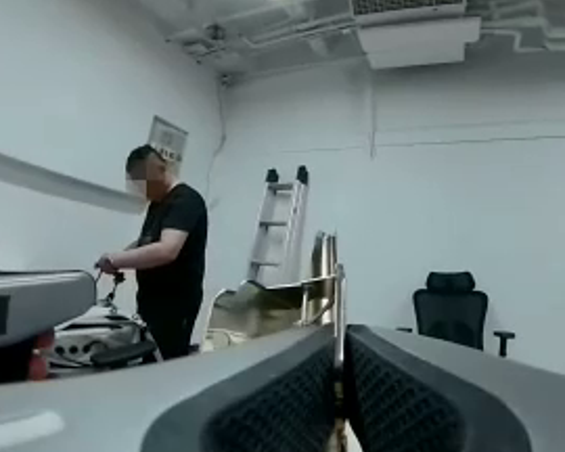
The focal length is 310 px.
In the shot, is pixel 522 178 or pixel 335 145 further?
pixel 335 145

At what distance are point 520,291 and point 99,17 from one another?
966.4cm

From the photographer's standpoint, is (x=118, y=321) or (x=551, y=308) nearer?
(x=118, y=321)

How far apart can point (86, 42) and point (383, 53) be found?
595.4cm

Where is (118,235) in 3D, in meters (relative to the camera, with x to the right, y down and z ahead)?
(-3.438, 0.259, 6.511)

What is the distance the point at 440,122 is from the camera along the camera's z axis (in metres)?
5.851

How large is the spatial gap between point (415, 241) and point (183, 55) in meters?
7.045

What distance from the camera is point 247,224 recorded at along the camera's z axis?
775.0 cm

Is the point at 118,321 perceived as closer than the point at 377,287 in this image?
Yes

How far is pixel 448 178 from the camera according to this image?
563.8 cm

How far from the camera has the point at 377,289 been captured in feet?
19.823

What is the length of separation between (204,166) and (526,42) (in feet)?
26.549

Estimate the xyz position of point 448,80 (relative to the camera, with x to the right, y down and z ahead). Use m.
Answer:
(3.626, -3.177, 5.840)

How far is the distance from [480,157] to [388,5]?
3.469m

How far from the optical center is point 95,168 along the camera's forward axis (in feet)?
19.016

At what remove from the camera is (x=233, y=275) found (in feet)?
25.315

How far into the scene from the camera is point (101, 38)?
17.721 ft

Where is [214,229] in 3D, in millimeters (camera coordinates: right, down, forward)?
(-1745, 94, 8233)

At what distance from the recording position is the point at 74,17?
189.75 inches

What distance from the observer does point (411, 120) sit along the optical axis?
243.12 inches

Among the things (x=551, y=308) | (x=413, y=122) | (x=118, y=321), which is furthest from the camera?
(x=413, y=122)

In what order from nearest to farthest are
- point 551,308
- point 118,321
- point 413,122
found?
point 118,321 → point 551,308 → point 413,122

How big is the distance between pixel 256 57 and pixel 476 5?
5.736m
